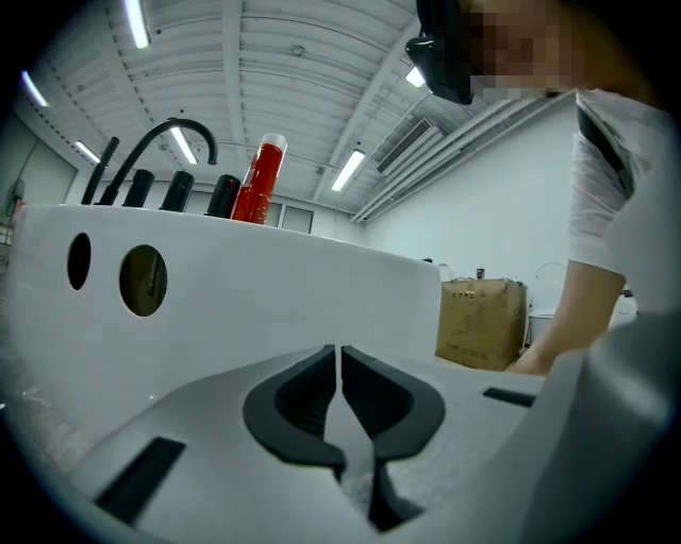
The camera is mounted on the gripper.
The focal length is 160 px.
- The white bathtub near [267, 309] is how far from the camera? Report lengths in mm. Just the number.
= 217
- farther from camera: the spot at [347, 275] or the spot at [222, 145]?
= spot at [222, 145]
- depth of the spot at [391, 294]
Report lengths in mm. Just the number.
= 297
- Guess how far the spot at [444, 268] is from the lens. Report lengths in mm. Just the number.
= 2026
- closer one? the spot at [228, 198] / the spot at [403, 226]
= spot at [228, 198]
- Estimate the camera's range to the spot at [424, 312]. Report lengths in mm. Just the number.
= 327
